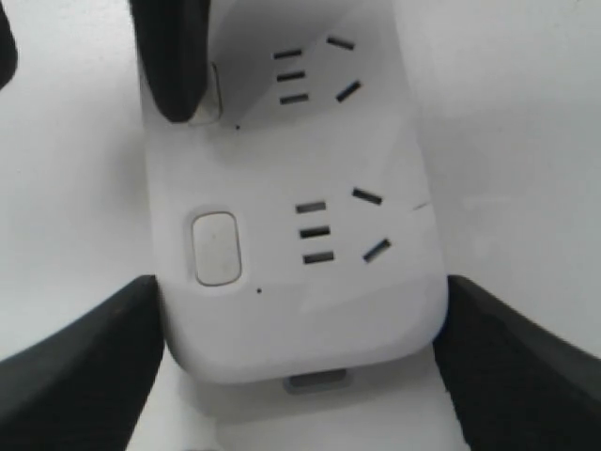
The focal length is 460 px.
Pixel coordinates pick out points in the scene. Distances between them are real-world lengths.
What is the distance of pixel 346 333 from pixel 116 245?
8.2 cm

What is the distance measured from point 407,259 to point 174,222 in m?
0.056

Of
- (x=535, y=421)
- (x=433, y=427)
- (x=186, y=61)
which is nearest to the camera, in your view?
(x=535, y=421)

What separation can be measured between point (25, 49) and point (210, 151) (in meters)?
0.096

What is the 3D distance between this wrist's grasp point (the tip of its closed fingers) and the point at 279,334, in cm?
1.5

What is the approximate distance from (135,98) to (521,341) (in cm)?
13.4

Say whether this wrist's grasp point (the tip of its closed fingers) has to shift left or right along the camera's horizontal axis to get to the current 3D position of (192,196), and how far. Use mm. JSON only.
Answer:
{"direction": "left", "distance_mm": 28}

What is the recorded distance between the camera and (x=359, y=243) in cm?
10.9

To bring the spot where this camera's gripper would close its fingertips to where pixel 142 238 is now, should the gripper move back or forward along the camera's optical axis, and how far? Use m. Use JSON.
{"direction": "forward", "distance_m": 0.027}

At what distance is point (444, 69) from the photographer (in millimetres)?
154

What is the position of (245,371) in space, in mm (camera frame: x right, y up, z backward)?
(-12, -38, -105)

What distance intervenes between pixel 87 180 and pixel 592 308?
16.0 centimetres

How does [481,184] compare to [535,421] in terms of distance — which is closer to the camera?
[535,421]

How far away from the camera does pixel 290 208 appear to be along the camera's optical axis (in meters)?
0.111

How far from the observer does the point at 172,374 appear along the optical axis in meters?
0.138

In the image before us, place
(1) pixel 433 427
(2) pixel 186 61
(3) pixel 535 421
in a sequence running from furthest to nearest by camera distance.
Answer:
(1) pixel 433 427 → (2) pixel 186 61 → (3) pixel 535 421

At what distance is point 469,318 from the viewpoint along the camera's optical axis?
0.102 metres

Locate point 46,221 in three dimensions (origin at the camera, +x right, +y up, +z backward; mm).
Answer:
(-81, -5, -150)

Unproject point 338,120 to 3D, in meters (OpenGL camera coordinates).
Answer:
(0.010, 0.021, -0.115)

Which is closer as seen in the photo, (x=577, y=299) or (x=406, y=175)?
(x=406, y=175)

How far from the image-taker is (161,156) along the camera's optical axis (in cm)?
11.6

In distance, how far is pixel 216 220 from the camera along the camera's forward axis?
0.366 ft

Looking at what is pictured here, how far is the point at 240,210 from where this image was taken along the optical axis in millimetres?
112

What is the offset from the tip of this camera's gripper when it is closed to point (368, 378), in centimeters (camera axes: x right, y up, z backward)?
(1.9, -1.9, -1.5)

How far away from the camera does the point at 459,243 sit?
0.142m

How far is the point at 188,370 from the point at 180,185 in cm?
4.4

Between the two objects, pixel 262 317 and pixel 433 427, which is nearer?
pixel 262 317
